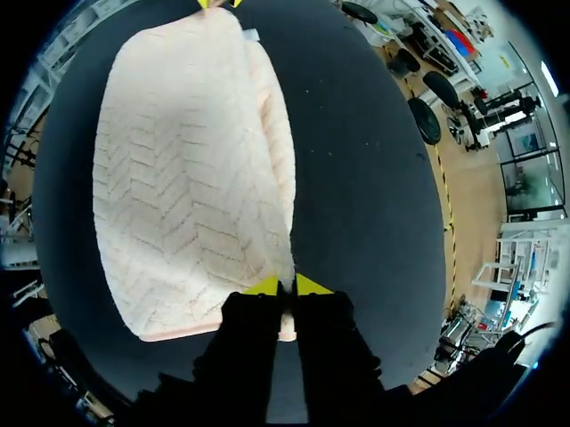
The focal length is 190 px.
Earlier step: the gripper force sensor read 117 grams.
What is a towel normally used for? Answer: It is used for drying or wiping things.
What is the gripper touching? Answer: The edge of a pale towel
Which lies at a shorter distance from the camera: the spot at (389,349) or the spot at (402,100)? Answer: The spot at (389,349)
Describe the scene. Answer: A pale, textured towel lies folded on a dark tabletop, with black gripper jaws with yellow tips at its near edge. Another yellow-tipped gripper is partly visible at the far end of the towel. Around the table is a bright, cluttered workspace with a light brown floor and various equipment.
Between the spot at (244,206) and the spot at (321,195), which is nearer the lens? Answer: The spot at (244,206)
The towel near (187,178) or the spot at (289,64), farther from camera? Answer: The spot at (289,64)
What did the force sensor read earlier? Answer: 117 grams
